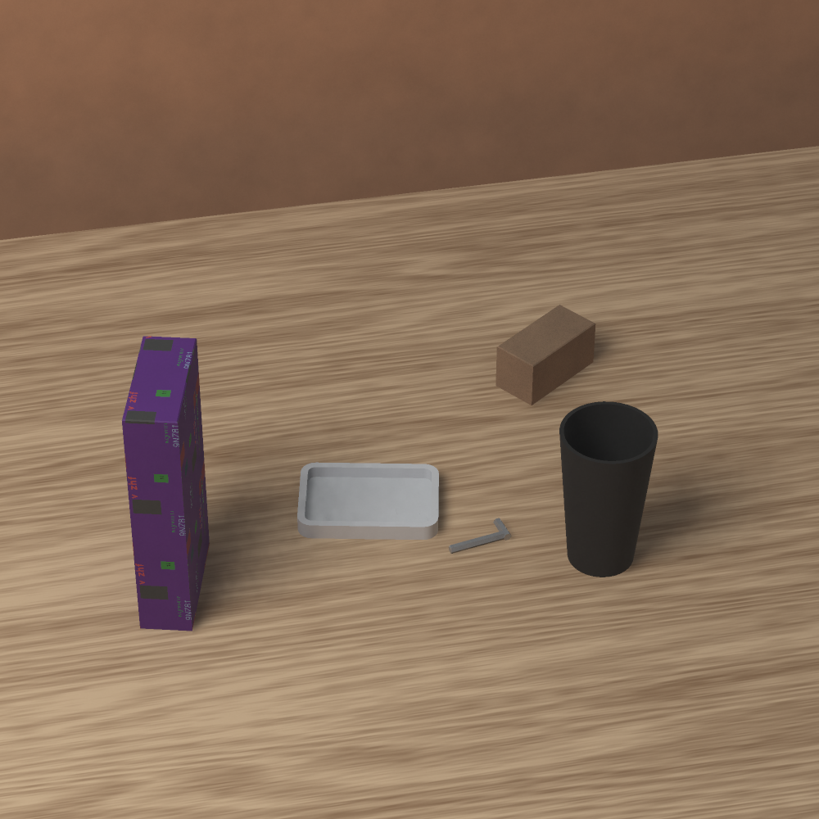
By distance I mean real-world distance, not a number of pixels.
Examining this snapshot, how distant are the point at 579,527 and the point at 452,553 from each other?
3.97 inches

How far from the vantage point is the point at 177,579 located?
1.72 metres

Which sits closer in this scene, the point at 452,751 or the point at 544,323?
the point at 452,751

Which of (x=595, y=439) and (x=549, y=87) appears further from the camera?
(x=549, y=87)

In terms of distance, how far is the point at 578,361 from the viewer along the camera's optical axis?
1969mm

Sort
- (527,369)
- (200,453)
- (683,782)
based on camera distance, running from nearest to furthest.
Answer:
(683,782) < (200,453) < (527,369)

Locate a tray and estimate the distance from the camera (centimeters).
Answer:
(368, 501), 185.2 centimeters

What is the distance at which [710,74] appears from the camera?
2296 millimetres

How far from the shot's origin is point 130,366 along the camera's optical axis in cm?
198.2

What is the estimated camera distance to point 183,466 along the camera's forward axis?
1.67 meters

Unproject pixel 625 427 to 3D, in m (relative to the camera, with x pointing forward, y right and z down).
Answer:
(1.771, 0.151, 0.012)

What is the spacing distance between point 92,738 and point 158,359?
25.5 centimetres

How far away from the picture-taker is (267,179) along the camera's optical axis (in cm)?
226.6

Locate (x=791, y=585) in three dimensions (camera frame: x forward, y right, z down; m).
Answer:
(1.787, 0.270, 0.125)

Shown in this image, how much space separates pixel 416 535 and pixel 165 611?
0.20 metres

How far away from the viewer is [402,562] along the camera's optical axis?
1.80 meters

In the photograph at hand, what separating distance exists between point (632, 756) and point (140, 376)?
40.9 cm

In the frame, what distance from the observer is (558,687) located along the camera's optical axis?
1707 mm
